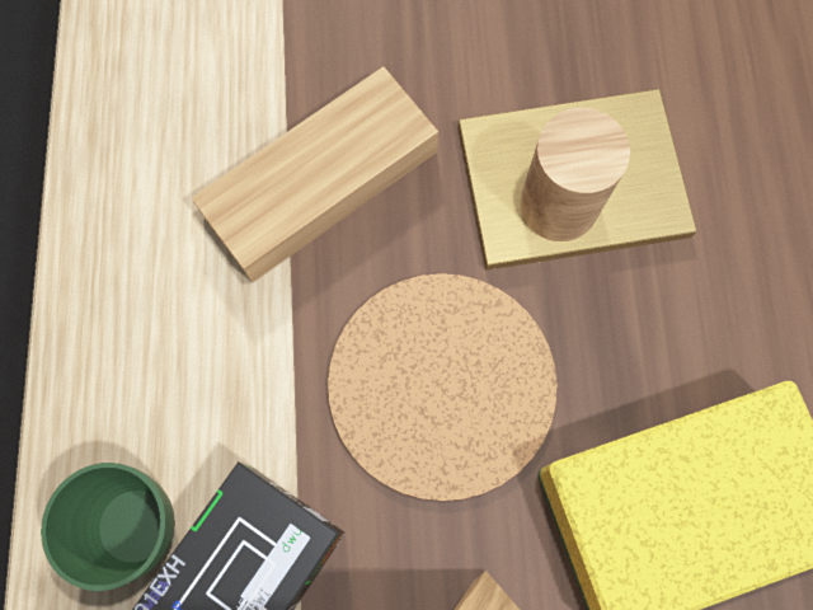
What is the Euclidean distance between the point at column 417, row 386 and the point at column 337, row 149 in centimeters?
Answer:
11.4cm
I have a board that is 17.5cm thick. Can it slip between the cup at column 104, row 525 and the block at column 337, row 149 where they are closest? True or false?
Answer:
false
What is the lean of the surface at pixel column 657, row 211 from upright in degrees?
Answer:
90°
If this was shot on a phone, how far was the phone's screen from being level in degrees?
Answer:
15°
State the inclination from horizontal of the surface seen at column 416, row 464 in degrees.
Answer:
0°
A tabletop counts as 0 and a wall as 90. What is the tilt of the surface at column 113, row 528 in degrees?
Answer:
0°
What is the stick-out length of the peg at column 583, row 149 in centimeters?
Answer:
5.9cm
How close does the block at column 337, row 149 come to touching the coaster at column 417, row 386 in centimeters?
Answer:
4.0cm
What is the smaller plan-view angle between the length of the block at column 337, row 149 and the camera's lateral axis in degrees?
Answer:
37°
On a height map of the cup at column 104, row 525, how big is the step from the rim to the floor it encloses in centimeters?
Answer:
3.9cm
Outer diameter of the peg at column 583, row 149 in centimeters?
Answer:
3.7cm
